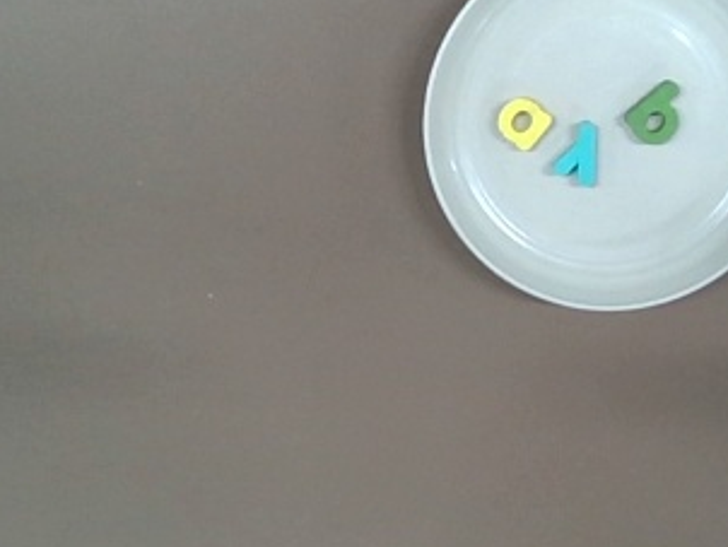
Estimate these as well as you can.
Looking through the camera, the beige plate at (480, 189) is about 502 mm away.
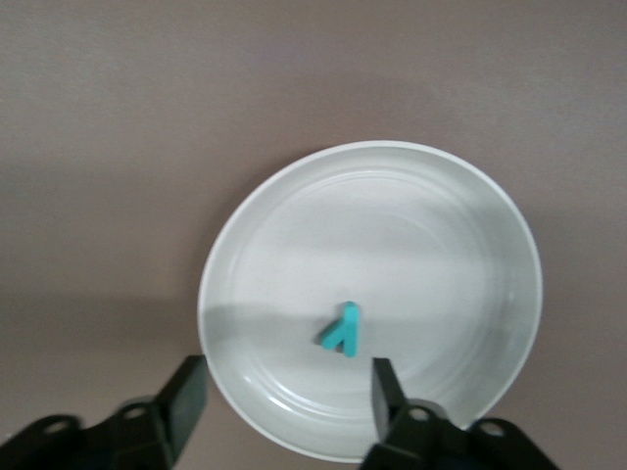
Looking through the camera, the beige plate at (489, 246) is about 222 mm away.
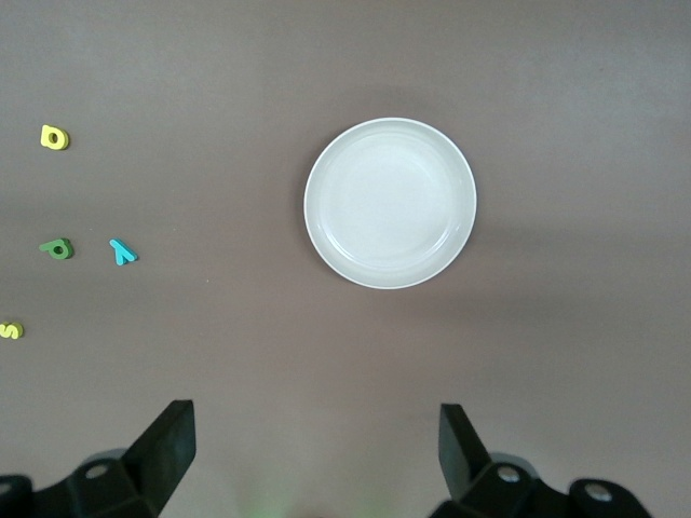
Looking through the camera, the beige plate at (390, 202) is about 496 mm away.
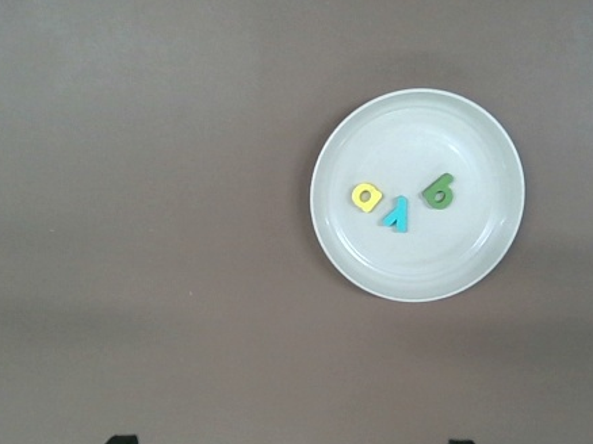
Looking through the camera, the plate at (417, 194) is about 498 mm away.
